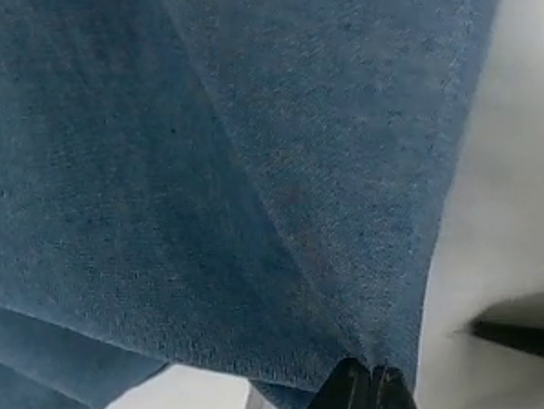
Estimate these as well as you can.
blue cloth in view: Yes
